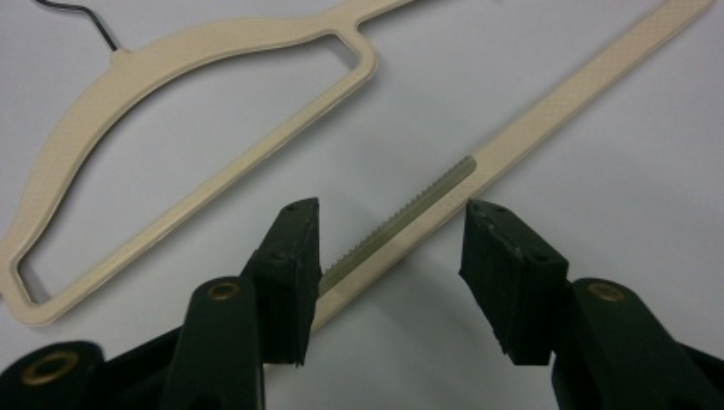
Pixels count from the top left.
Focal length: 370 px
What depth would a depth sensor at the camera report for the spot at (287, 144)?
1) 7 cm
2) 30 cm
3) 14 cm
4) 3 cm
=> 3
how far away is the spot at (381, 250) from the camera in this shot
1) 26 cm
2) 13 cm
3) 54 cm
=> 2
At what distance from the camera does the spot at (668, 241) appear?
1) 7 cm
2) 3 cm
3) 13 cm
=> 3
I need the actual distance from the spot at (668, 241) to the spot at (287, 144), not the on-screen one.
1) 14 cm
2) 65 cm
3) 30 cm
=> 1
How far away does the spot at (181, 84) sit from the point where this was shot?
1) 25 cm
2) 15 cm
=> 2
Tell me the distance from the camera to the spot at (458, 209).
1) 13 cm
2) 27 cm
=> 1
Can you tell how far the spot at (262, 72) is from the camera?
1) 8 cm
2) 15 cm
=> 2
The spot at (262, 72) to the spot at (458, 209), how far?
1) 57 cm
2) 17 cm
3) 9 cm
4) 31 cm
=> 3
